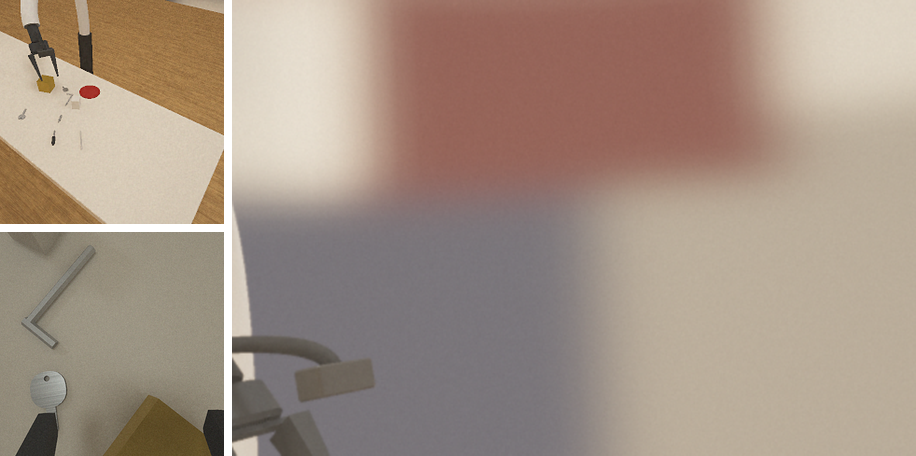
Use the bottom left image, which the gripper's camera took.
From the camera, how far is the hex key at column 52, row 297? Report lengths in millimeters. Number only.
184
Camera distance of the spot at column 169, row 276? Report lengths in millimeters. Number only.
189
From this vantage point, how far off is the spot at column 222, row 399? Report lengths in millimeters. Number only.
173
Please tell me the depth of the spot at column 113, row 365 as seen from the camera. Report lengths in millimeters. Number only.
180
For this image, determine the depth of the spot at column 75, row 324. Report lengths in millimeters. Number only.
186
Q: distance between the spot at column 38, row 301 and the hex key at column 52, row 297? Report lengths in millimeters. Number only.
13
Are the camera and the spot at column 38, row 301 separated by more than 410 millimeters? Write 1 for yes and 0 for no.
0
